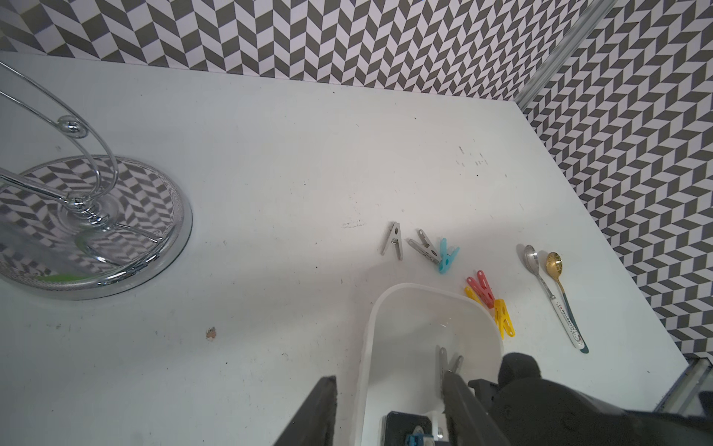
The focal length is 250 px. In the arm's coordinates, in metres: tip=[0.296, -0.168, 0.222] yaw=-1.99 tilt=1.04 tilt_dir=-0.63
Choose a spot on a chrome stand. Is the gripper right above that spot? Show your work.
Chrome stand: pixel (97, 219)
Going straight down, the gripper lands at: (310, 389)
Gap right in the picture ≈ -0.227 m
Gap up in the picture ≈ 0.136 m
Picture right, in the arm's axes = (cos(yaw), sin(yaw)) = (cos(-1.99), sin(-1.99)) = (-0.407, -0.913)
Picture up, in the arm's axes = (-sin(yaw), cos(yaw)) = (0.913, -0.407)
Move = gap right × picture right + gap up × picture up = -0.227 × (-0.407, -0.913) + 0.136 × (0.913, -0.407) = (0.217, 0.152) m
Goal = tip + move = (0.296, -0.168) + (0.217, 0.152) = (0.513, -0.016) m
Length of the move = √(0.217² + 0.152²) = 0.265 m
Lined up (within 0.02 m)? 0.265 ≥ 0.02, so no
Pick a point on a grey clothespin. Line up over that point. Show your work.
Grey clothespin: pixel (394, 236)
Going straight down, the gripper lands at: (310, 389)
Gap right in the picture ≈ 0.102 m
Gap up in the picture ≈ 0.191 m
Picture right, in the arm's axes = (cos(yaw), sin(yaw)) = (cos(-1.99), sin(-1.99)) = (-0.407, -0.913)
Picture up, in the arm's axes = (-sin(yaw), cos(yaw)) = (0.913, -0.407)
Move = gap right × picture right + gap up × picture up = 0.102 × (-0.407, -0.913) + 0.191 × (0.913, -0.407) = (0.133, -0.171) m
Goal = tip + move = (0.296, -0.168) + (0.133, -0.171) = (0.429, -0.339) m
Length of the move = √(0.133² + (-0.171)²) = 0.217 m
Lined up to begin with (within 0.02 m)? 0.217 ≥ 0.02, so no
